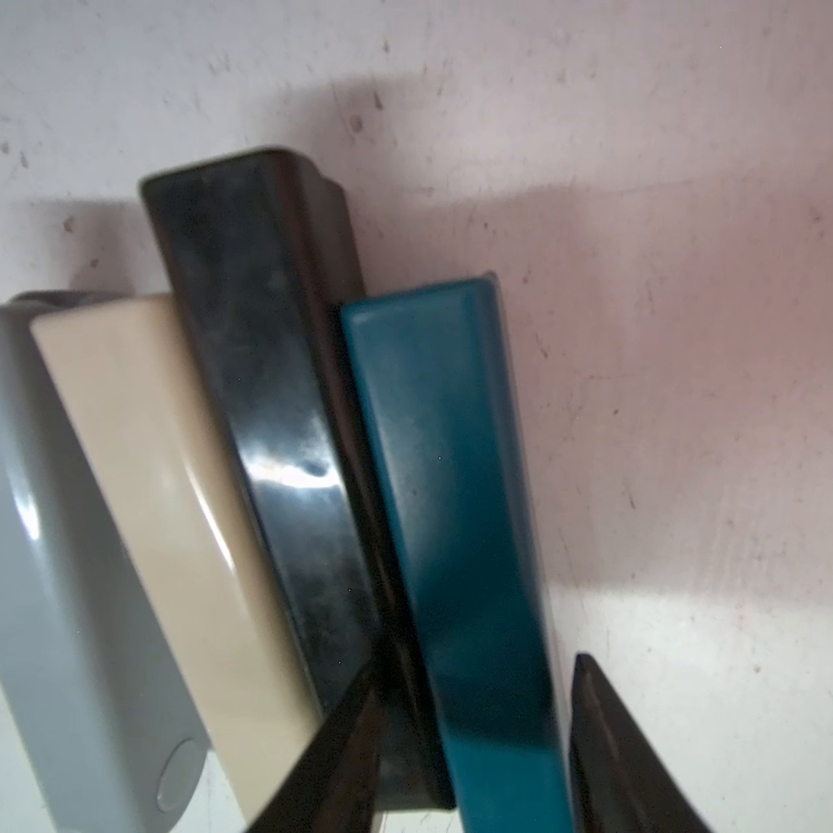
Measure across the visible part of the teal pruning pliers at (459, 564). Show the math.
Real size ≈ 2.7 cm
Endpoints: (401, 574), (536, 553)
Size in the image = √((536 - 401)² + (574 - 553)²) = 137 px
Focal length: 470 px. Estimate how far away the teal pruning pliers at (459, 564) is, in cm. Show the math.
Depth = focal length × real size / size in the image = 470 × 2.7 / 137 = 9.3 cm
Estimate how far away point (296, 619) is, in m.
0.097
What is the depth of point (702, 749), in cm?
13.3
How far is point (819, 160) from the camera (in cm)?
9.3
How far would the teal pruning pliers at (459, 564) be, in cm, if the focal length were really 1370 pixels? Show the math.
Depth = focal length × real size / size in the image = 1370 × 2.7 / 137 = 27.0 cm
